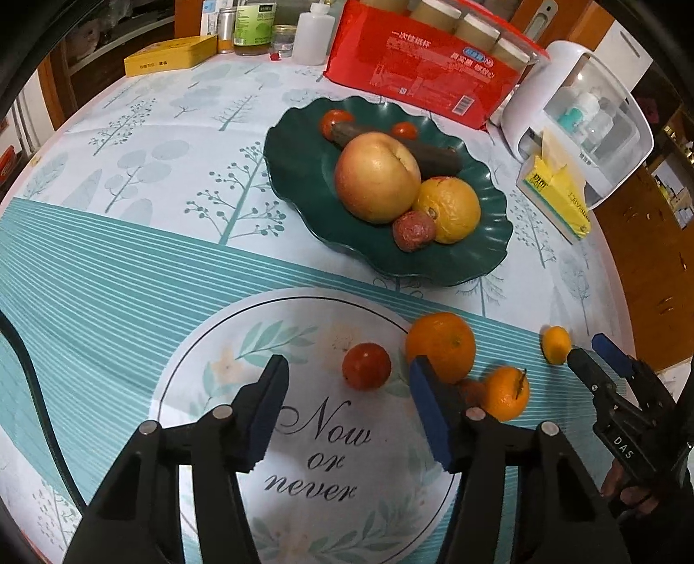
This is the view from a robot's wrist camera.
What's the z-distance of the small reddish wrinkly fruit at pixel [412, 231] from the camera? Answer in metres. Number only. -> 0.173
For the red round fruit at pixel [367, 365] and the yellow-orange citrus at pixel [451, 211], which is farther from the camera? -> yellow-orange citrus
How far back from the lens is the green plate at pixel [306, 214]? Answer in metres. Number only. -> 0.164
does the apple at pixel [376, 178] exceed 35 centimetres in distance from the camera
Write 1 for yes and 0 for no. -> 0
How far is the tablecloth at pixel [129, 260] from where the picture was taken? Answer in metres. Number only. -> 0.145
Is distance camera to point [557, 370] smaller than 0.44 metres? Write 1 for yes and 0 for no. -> 1
